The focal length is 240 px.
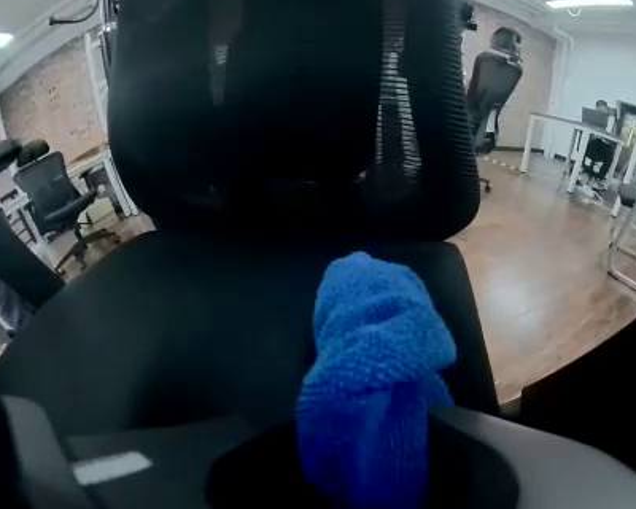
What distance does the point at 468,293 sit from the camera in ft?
0.586

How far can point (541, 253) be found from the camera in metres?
0.945

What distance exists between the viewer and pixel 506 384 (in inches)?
20.59

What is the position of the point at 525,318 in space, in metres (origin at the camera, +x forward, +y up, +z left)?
(0.681, -0.239, -0.786)

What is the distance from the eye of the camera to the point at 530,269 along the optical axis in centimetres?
87.5

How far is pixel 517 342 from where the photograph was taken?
0.618 metres

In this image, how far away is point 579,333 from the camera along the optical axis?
55.0cm

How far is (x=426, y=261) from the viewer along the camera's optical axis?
0.684 feet

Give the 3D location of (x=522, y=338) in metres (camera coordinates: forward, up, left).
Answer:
(0.626, -0.292, -0.718)

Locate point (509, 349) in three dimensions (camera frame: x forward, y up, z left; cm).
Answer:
(60.9, -31.9, -64.1)

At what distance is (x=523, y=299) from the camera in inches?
29.60

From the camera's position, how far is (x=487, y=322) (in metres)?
0.722
